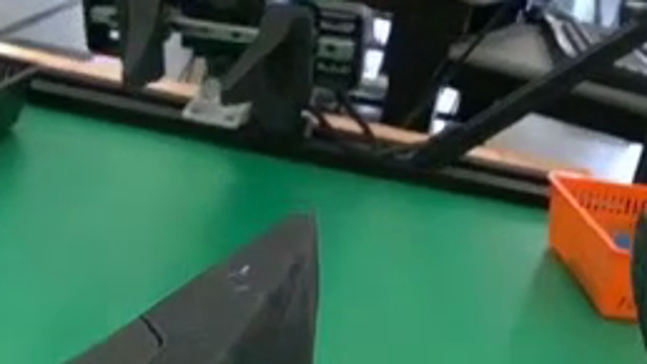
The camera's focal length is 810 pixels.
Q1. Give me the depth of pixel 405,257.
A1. Pixel 405,257 sits about 59.6 cm away.

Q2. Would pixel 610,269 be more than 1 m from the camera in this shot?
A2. no

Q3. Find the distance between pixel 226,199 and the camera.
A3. Approximately 63.1 cm.

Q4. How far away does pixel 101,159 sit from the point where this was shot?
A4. 64.9 cm or so.

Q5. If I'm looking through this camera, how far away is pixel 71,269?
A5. 49.1 cm, roughly.

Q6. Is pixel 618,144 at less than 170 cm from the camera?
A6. yes

